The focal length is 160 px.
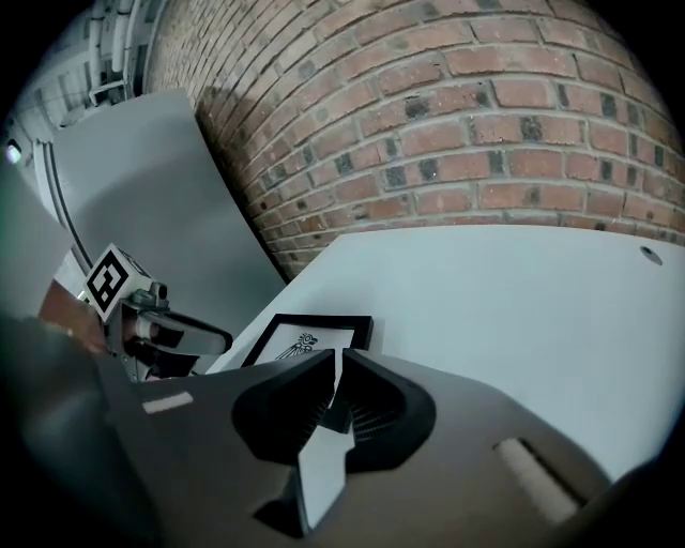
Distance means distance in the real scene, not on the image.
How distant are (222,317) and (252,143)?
0.570 metres

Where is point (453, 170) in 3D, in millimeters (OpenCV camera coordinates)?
(197, -180, 226)

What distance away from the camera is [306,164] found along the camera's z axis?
0.357 meters

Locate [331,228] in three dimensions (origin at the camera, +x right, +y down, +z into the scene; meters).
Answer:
(-0.032, -0.125, 0.458)

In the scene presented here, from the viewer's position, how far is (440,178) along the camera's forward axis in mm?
246

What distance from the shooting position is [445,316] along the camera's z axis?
0.151 meters

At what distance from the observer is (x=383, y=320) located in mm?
179

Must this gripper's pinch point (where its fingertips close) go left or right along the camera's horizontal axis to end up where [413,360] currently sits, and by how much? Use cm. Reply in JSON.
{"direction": "right", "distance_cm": 7.2}

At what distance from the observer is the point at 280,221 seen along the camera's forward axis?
546 mm

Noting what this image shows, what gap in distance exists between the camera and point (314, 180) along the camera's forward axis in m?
0.379

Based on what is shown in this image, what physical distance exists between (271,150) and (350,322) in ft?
1.602

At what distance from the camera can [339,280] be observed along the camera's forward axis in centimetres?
27.4

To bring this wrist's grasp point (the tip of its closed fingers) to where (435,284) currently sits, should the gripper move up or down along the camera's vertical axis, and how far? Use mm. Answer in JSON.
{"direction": "up", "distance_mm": 37}

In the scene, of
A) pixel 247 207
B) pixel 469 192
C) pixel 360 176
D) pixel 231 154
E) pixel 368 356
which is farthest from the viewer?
pixel 247 207

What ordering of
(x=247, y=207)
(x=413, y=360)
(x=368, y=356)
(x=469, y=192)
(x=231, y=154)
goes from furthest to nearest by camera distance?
(x=247, y=207)
(x=231, y=154)
(x=469, y=192)
(x=413, y=360)
(x=368, y=356)

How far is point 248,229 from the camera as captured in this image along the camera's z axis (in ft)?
1.786

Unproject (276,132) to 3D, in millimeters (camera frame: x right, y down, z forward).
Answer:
(-170, -362, 325)

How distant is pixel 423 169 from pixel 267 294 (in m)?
0.646

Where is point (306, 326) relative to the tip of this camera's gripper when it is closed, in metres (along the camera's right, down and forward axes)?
(-0.039, 0.019, 0.096)

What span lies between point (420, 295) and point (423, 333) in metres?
0.053

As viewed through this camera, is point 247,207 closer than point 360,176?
No

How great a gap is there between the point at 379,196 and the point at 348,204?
8.4 cm

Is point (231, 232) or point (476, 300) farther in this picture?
point (231, 232)

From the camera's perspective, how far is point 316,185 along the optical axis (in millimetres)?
387

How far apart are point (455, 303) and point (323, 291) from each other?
191mm

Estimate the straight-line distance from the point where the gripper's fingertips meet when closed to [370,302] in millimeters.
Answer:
113
